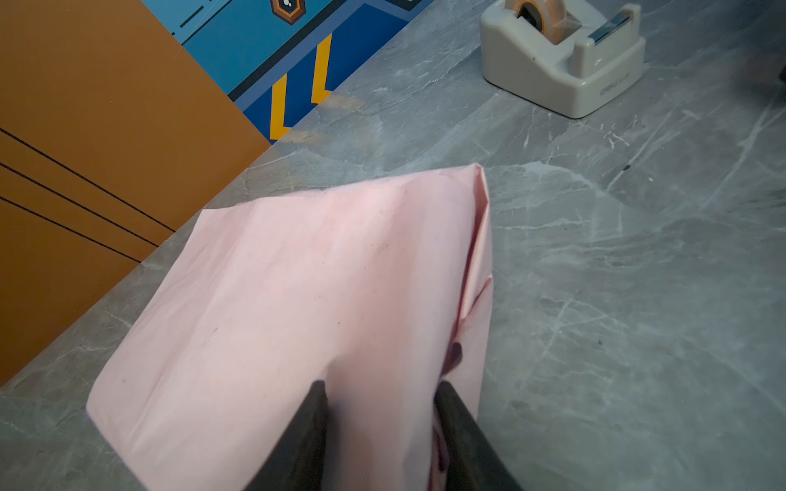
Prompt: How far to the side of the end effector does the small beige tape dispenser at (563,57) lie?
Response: 12.8 cm to the right

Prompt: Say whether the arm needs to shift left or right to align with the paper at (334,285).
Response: left

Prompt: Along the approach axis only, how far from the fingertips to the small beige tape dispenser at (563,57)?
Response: 16.1 cm

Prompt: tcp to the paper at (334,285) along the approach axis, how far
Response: 3.4 cm

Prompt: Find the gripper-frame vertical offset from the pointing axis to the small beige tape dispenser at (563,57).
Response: 10.9 cm up

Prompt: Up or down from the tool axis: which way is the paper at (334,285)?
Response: up

